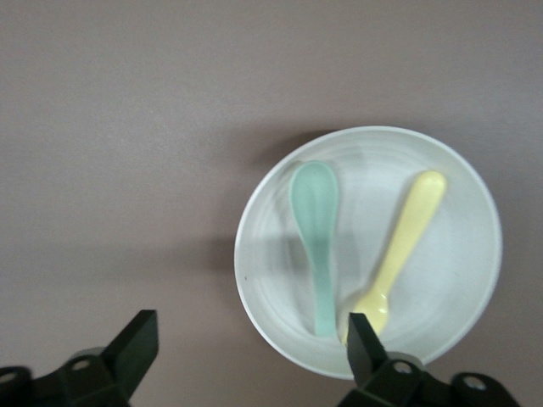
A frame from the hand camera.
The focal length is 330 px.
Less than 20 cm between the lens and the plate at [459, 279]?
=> no
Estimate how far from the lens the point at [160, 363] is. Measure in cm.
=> 28.6
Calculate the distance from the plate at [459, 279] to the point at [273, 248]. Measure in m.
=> 0.154
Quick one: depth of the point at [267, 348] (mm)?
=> 286
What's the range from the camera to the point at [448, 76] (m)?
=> 0.246
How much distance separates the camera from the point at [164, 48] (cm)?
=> 24.0
